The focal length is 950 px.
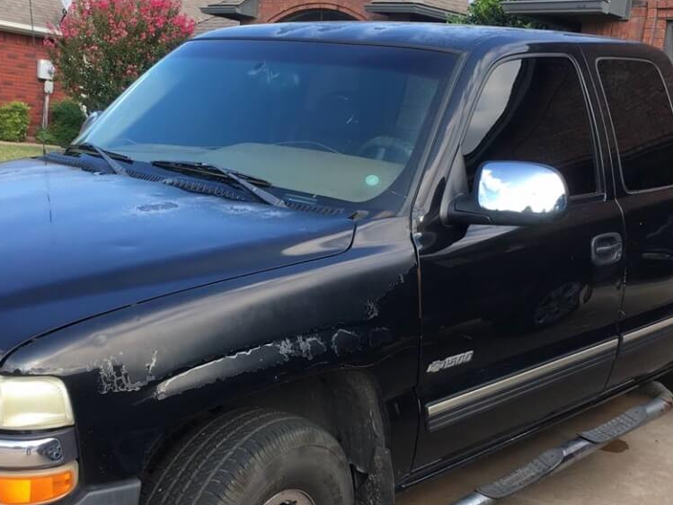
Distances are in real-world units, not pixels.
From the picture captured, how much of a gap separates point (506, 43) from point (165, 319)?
1905mm

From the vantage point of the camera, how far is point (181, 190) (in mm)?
3228

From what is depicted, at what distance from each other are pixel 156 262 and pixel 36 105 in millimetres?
24814

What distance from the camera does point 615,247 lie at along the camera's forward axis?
153 inches

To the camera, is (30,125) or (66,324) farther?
(30,125)

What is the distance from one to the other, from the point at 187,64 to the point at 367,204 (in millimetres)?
1383

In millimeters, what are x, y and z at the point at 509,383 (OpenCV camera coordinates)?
(628, 475, 3479)

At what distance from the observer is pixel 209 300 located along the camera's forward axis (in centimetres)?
243

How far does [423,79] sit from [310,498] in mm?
1547

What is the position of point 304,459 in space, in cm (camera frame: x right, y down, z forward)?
(-9, 57, 261)

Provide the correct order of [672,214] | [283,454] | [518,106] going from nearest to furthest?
[283,454], [518,106], [672,214]

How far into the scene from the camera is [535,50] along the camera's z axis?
3.77m

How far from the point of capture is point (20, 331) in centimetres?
215

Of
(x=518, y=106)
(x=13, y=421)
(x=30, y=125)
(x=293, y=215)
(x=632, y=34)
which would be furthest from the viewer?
(x=30, y=125)

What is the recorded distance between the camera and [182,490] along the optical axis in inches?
93.2

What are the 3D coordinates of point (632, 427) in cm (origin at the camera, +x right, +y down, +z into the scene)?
(131, 78, 429)

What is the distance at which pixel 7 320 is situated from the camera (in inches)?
85.9

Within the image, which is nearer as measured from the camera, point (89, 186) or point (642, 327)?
point (89, 186)

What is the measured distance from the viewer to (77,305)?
2.26 meters

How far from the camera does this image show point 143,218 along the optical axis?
2855 mm

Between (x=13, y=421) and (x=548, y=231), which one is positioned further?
(x=548, y=231)

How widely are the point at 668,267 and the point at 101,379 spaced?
9.68 ft

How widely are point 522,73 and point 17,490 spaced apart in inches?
96.2
